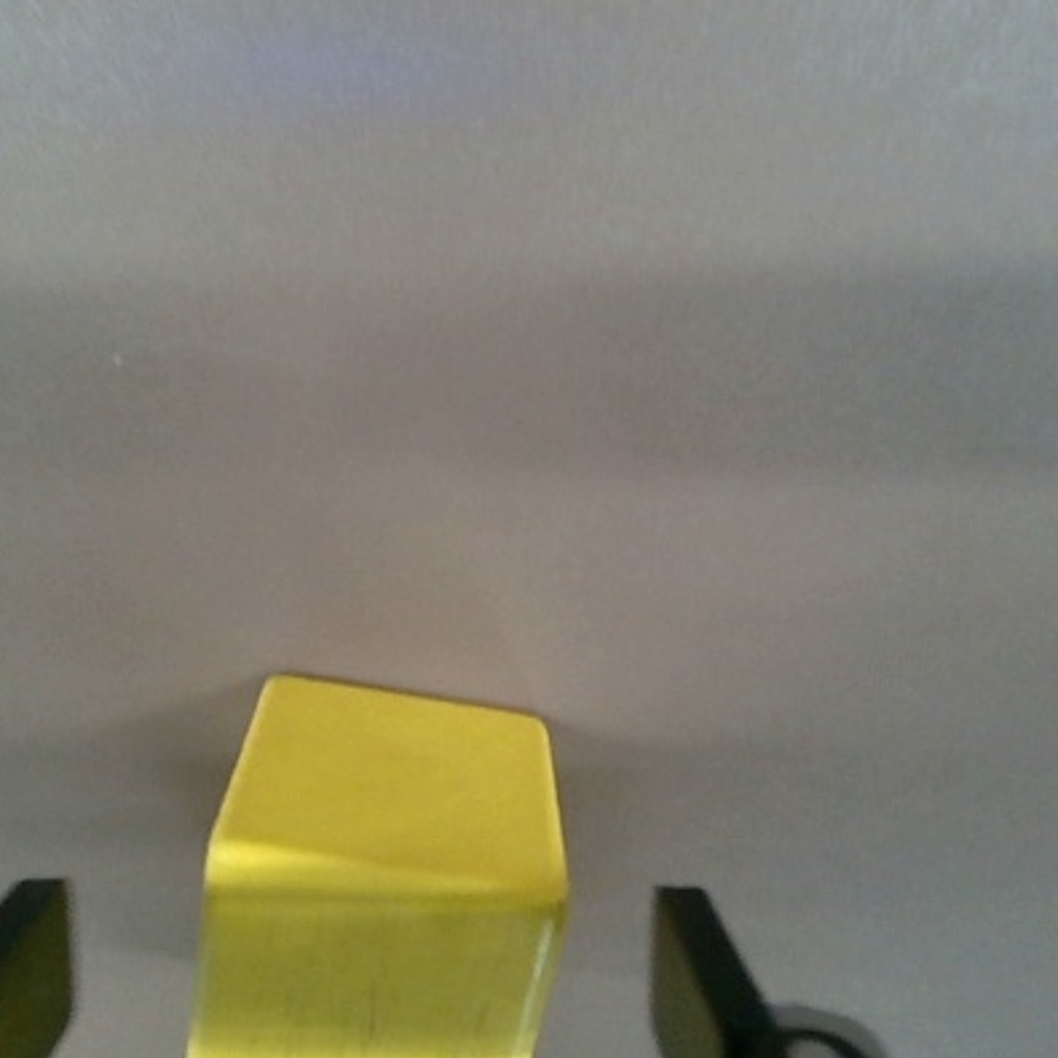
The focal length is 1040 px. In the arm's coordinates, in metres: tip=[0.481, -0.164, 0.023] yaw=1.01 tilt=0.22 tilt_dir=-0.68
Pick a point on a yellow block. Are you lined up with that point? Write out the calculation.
Yellow block: pixel (379, 912)
Where the gripper would land: (372, 917)
Offset right in the image: about 0.002 m
Offset up in the image: about 0.013 m
Image right, in the arm's axes = (cos(yaw), sin(yaw)) = (cos(1.01), sin(1.01)) = (0.532, 0.847)
Image up, in the arm's axes = (-sin(yaw), cos(yaw)) = (-0.847, 0.532)
Move = offset right * image right + offset up * image up = 0.002 * (0.532, 0.847) + 0.013 * (-0.847, 0.532) = (-0.010, 0.009) m
Goal = tip + move = (0.481, -0.164) + (-0.010, 0.009) = (0.471, -0.155) m
Length of the move = sqrt((-0.010)^2 + 0.009^2) = 0.013 m
Lined up (within 0.02 m)? 0.013 < 0.02, so yes
